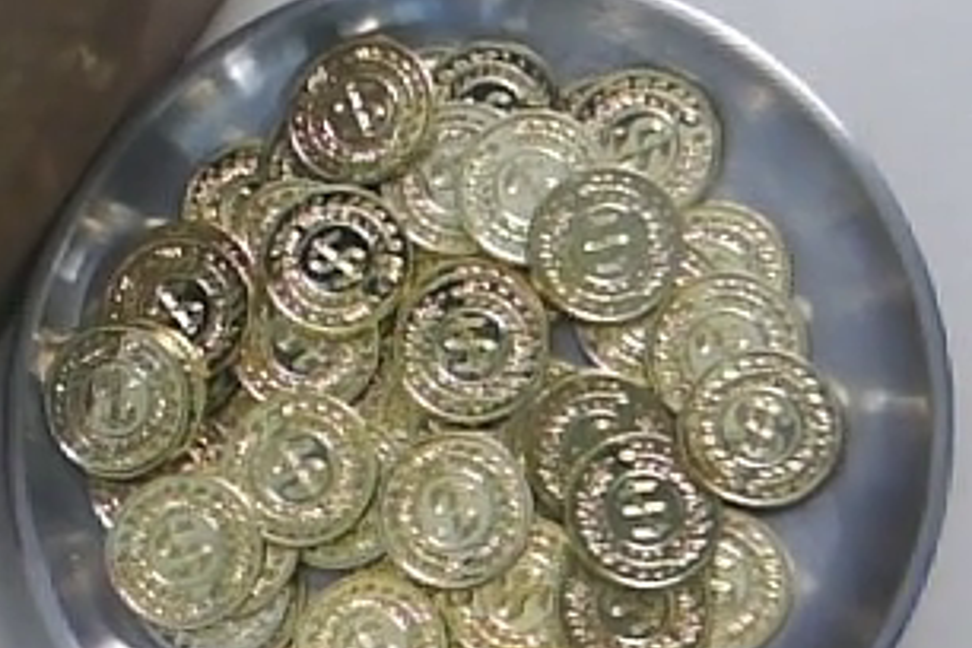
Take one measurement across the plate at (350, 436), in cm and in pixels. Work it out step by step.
True span ≈ 20.3 cm
Edge pixels: (9, 464), (947, 389)
Span in pixels = √((947 − 9)² + (464 − 389)²) = 941 px
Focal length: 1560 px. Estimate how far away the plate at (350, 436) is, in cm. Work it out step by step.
Depth = focal length × true span / span in pixels = 1560 × 20.3 / 941 = 33.7 cm
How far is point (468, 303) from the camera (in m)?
0.347
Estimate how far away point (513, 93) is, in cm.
35.3
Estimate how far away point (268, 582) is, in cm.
34.3
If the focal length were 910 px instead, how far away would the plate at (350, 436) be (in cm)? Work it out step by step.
Depth = focal length × true span / span in pixels = 910 × 20.3 / 941 = 19.6 cm
